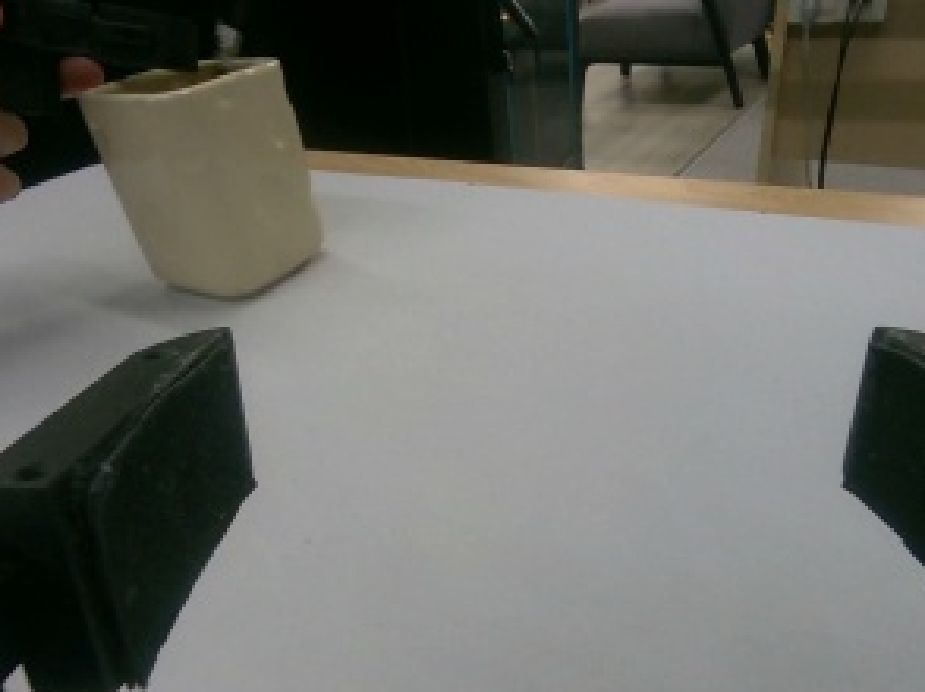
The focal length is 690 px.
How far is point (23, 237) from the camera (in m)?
0.50
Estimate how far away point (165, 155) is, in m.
0.32
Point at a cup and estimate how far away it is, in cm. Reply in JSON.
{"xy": [196, 133], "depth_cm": 31.9}
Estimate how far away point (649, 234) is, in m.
0.39
